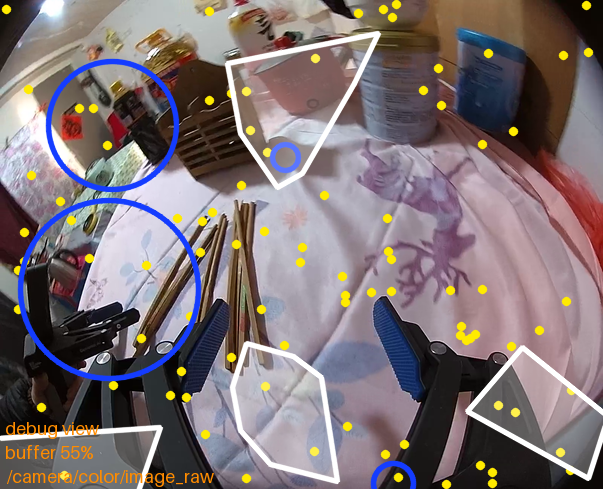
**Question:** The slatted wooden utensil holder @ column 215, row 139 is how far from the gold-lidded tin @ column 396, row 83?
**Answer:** 27.6 cm

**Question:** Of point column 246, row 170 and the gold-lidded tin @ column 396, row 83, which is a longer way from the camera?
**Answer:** Point column 246, row 170

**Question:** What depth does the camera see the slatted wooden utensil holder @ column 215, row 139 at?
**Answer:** 31.9 cm

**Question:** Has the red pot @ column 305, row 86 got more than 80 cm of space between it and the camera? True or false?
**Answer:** False

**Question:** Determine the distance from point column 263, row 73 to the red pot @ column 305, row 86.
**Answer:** 8.1 cm

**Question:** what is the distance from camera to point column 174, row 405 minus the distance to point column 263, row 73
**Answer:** -28.7 cm

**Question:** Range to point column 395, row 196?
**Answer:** 25.3 cm

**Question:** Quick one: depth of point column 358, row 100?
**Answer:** 38.7 cm

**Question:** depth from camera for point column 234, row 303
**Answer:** 22.4 cm

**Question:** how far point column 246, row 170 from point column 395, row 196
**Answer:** 23.1 cm

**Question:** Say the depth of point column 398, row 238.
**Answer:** 22.2 cm

